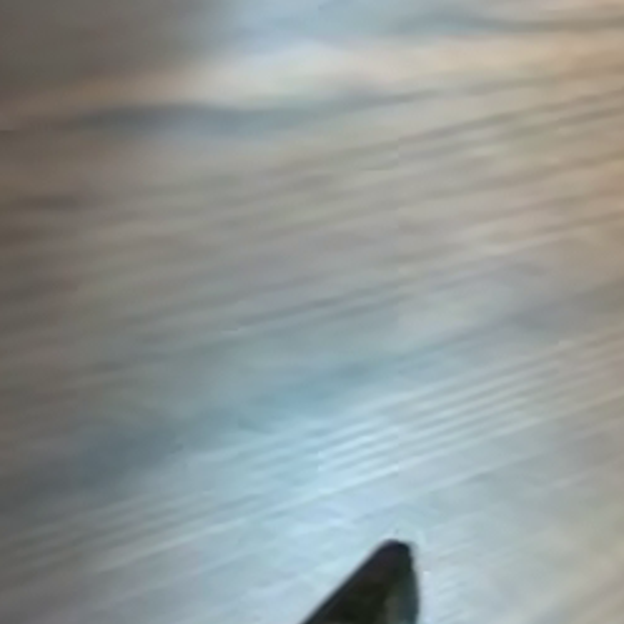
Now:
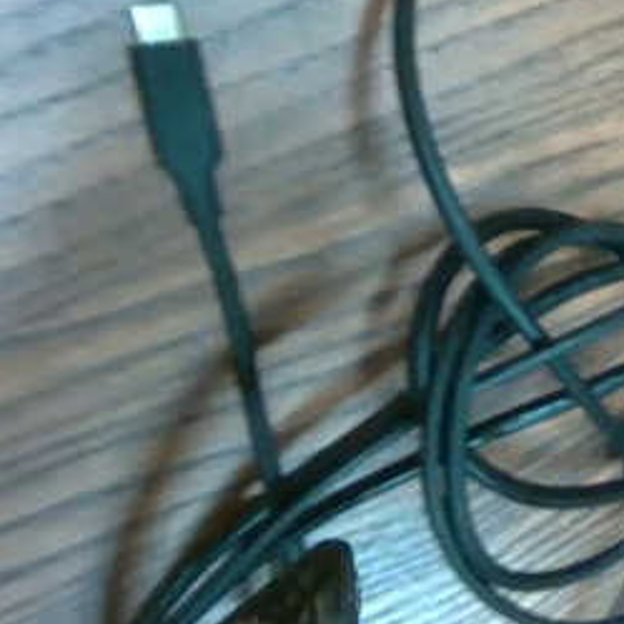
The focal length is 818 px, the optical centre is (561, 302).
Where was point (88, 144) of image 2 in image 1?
out of view
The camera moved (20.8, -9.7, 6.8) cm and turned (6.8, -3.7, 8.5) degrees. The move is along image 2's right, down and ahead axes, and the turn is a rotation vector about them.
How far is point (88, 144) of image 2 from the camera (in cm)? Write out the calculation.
In image 1: out of view, so can't triangulate
Depth by eye ≈ 15.4 cm
